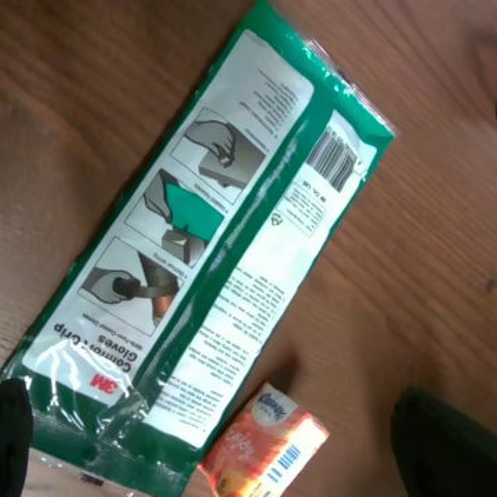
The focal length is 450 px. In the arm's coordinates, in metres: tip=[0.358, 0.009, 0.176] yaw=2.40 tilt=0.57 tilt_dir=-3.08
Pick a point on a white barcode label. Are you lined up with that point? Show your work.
White barcode label: at (332, 159)
Where the gripper would land: (89, 292)
Offset right in the image ≈ 0.161 m
Offset up in the image ≈ 0.084 m
Image right, in the arm's axes = (cos(yaw), sin(yaw)) = (cos(2.40), sin(2.40)) = (-0.737, 0.675)
Image up, in the arm's axes = (-sin(yaw), cos(yaw)) = (-0.675, -0.737)
Move = offset right × image right + offset up × image up = 0.161 × (-0.737, 0.675) + 0.084 × (-0.675, -0.737) = (-0.175, 0.047) m
Goal = tip + move = (0.358, 0.009) + (-0.175, 0.047) = (0.183, 0.056) m
Distance to move = √((-0.175)² + 0.047²) = 0.181 m
Lined up (within 0.02 m)? 0.181 ≥ 0.02, so no
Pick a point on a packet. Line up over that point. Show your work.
Packet: at (135, 354)
Where the gripper would land: (89, 292)
Offset right in the image ≈ 0.026 m
Offset up in the image ≈ -0.039 m
Image right, in the arm's axes = (cos(yaw), sin(yaw)) = (cos(2.40), sin(2.40)) = (-0.737, 0.675)
Image up, in the arm's axes = (-sin(yaw), cos(yaw)) = (-0.675, -0.737)
Move = offset right × image right + offset up × image up = 0.026 × (-0.737, 0.675) + (-0.039) × (-0.675, -0.737) = (0.007, 0.046) m
Goal = tip + move = (0.358, 0.009) + (0.007, 0.046) = (0.365, 0.055) m
Distance to move = √(0.007² + 0.046²) = 0.047 m
Lined up to begin with (within 0.02 m)? 0.047 ≥ 0.02, so no
